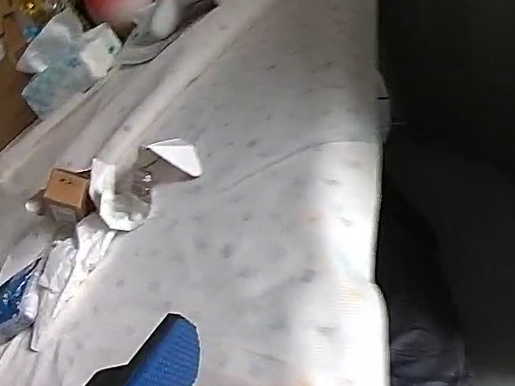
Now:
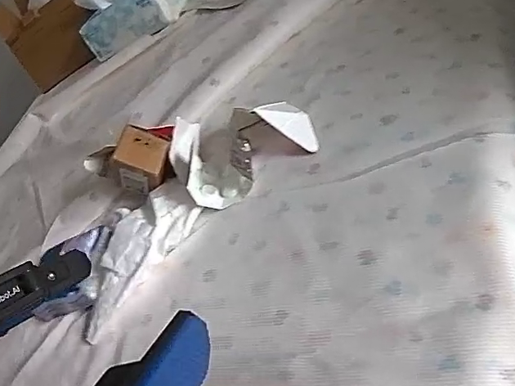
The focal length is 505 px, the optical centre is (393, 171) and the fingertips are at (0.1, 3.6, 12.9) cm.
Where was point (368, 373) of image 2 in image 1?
[223, 339]
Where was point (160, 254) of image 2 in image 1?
[84, 272]
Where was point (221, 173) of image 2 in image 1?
[130, 202]
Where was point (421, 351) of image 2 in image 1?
[260, 317]
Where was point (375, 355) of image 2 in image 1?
[228, 324]
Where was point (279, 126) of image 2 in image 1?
[169, 158]
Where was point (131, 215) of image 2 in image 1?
[62, 244]
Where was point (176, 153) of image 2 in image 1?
[95, 189]
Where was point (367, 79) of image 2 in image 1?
[242, 111]
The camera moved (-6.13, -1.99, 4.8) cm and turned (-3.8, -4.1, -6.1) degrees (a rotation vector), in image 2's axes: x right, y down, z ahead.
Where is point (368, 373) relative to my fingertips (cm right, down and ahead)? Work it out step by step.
Match in image 1: (223, 339)
Lens distortion: too large to triangulate
Depth ≈ 17.8 cm
Right of the camera ≈ -1.0 cm
Down from the camera ≈ 7.6 cm
From the fingertips = (right, down, depth) - fingertips = (-1.0, 7.6, 17.8) - (0.1, 3.6, 12.9) = (-1.1, 4.0, 4.9) cm
Between the fingers? no
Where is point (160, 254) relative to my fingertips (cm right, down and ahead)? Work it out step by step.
Match in image 1: (84, 272)
Lens distortion: too large to triangulate
Depth ≈ 25.7 cm
Right of the camera ≈ -13.0 cm
Down from the camera ≈ 4.7 cm
From the fingertips = (right, down, depth) - fingertips = (-13.0, 4.7, 25.7) - (0.1, 3.6, 12.9) = (-13.1, 1.1, 12.8) cm
Between the fingers? no
